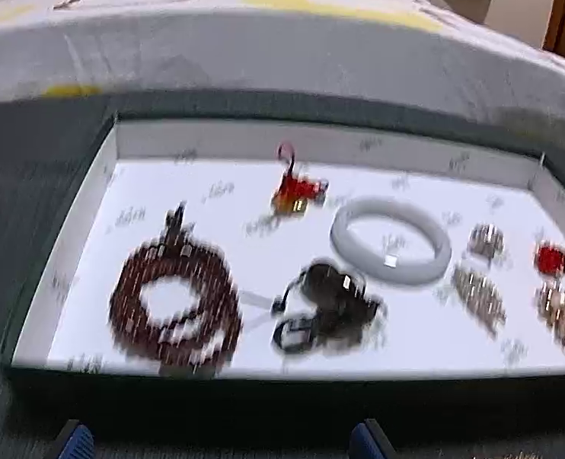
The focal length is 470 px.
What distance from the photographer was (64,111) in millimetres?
430

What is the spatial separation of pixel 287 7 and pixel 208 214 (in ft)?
1.172

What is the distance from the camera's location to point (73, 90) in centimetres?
49.0

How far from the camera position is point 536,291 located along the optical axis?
250 millimetres

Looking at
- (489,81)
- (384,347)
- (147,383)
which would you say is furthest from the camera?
(489,81)

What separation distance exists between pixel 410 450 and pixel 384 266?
9.9 cm

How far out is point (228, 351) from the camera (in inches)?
7.33

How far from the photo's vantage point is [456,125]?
0.498 m

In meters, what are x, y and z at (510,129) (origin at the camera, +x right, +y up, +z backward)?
(0.292, 0.137, -0.546)

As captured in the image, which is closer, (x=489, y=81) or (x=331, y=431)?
(x=331, y=431)

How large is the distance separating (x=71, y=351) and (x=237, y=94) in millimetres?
362

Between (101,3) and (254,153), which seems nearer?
(254,153)

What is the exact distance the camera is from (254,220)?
267mm

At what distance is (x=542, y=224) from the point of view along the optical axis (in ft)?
1.032

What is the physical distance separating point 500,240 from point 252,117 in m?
0.179

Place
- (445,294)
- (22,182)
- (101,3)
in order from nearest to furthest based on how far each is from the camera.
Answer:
(445,294)
(22,182)
(101,3)

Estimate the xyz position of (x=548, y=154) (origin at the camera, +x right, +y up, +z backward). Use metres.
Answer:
(0.317, 0.101, -0.494)

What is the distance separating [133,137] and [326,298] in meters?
0.178

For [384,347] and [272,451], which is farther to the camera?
[384,347]

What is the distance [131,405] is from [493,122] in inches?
21.51

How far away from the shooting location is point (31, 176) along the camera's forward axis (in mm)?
291

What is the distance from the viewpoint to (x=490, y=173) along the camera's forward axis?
0.344m

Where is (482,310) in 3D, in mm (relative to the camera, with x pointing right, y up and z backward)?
(106, -38, -229)
